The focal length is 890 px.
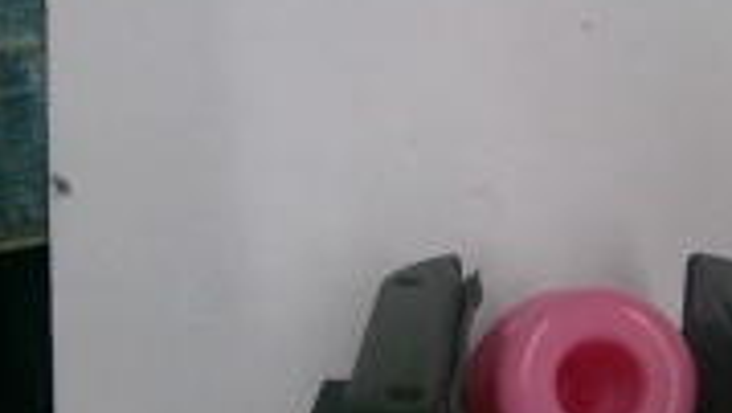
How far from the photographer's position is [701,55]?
0.393 feet

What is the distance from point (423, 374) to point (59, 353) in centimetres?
6.4

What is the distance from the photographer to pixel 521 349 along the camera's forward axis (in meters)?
0.063

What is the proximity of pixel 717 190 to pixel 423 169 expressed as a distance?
0.040 meters

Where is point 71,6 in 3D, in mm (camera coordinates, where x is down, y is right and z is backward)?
(-28, -40, -134)

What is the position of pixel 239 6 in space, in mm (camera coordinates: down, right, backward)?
(-28, -17, -131)

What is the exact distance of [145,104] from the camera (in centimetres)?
12.8

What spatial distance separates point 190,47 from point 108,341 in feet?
0.137

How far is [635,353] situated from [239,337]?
0.216ft

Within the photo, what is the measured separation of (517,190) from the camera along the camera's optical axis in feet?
0.386

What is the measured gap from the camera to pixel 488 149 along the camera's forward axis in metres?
0.120

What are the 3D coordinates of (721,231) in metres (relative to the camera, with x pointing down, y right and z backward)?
(0.003, 0.047, -0.113)

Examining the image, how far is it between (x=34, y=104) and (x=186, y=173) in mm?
47

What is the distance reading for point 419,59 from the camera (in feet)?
0.410

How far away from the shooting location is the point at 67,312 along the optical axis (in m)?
0.121

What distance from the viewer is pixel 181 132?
0.415 feet

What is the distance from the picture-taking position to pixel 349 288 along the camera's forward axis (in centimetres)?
11.7
